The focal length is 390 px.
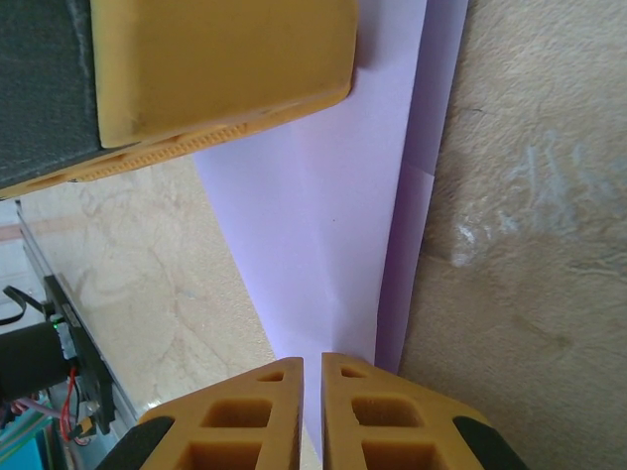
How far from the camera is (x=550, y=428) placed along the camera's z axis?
2.68 inches

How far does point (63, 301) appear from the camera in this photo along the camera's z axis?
0.406m

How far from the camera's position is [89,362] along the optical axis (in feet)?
1.091

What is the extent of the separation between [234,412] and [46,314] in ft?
1.491

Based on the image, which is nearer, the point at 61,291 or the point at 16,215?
the point at 61,291

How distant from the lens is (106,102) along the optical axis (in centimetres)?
4.3

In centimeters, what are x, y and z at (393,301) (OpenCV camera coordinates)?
(1.8, 1.5, 8.8)

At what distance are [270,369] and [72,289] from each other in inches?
14.54

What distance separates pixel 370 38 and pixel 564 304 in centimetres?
6.0

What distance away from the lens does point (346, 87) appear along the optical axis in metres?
0.066

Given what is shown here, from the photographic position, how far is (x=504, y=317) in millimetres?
70

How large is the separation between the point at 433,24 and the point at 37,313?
52.5cm

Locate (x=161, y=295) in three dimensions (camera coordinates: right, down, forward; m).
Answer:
(-0.077, 0.031, 0.197)

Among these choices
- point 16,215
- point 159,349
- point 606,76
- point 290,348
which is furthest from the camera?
point 16,215

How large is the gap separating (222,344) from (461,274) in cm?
11.0

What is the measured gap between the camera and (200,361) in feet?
0.578

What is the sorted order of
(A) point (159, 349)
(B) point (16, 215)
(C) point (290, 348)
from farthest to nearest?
(B) point (16, 215)
(A) point (159, 349)
(C) point (290, 348)

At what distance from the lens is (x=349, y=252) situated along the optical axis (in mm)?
94

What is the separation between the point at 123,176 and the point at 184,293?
77 mm

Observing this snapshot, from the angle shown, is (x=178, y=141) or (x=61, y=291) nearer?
(x=178, y=141)

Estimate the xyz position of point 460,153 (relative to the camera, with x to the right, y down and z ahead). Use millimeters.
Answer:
(27, -15, 70)

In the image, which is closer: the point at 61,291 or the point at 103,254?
the point at 103,254

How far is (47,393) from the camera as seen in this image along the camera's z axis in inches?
17.31
